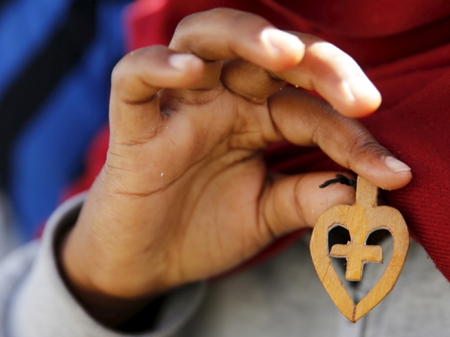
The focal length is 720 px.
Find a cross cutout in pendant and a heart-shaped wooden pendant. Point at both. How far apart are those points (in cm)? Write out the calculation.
Cross cutout in pendant: pixel (356, 257), depth ~ 27.8 cm
Heart-shaped wooden pendant: pixel (357, 248), depth ~ 27.8 cm
Offset across the image ~ 0.3 cm
Depth offset = 27.8 - 27.8 = 0.0 cm
Total distance = sqrt(offset across the image**2 + depth offset**2) = sqrt(0.3**2 + 0.0**2) = 0.3 cm
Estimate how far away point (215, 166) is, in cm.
34.0
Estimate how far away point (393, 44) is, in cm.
35.4
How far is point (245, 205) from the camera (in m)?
0.345
